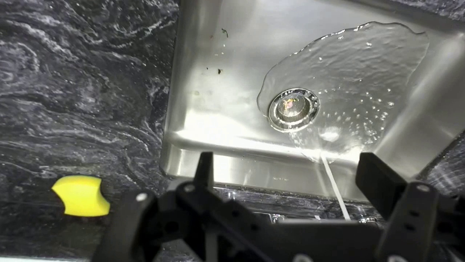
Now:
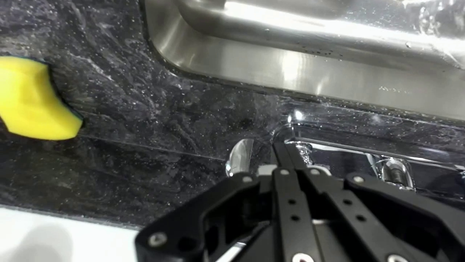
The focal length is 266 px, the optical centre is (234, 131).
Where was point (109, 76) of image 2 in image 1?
[134, 182]
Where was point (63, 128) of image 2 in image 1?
[101, 209]
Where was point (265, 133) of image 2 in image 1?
hidden
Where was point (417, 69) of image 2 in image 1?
[293, 164]
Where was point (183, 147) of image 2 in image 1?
hidden
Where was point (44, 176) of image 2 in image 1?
[88, 239]
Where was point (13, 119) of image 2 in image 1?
[70, 206]
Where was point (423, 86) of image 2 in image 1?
[295, 174]
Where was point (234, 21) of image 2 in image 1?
[198, 142]
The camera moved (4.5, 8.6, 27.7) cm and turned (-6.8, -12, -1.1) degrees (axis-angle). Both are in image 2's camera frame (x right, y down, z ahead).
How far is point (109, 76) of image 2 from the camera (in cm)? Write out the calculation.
Same point in image 1: (134, 182)
Lens distortion: small
With the camera's turn undone = (134, 182) rotated by (6.8, 12, 1.1) degrees = (194, 147)
Parallax in x = 194 - 109 = 85 px
Pixels from centre = 194 - 234 = -40 px
Depth = (focal length * move right - pixels from centre * move ahead) / parallax = (266 * 4.5 - (-40) * 27.7) / 85 = (1197 - (-1108)) / 85 = 2305 / 85 = 27.1 cm
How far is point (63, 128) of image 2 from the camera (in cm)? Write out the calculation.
Same point in image 1: (101, 209)
Lens distortion: small
With the camera's turn undone = (101, 209) rotated by (6.8, 12, 1.1) degrees = (166, 169)
Parallax in x = 166 - 63 = 103 px
Pixels from centre = 166 - 234 = -68 px
Depth = (focal length * move right - pixels from centre * move ahead) / parallax = (266 * 4.5 - (-68) * 27.7) / 103 = (1197 - (-1883.6)) / 103 = 3080.6 / 103 = 29.9 cm
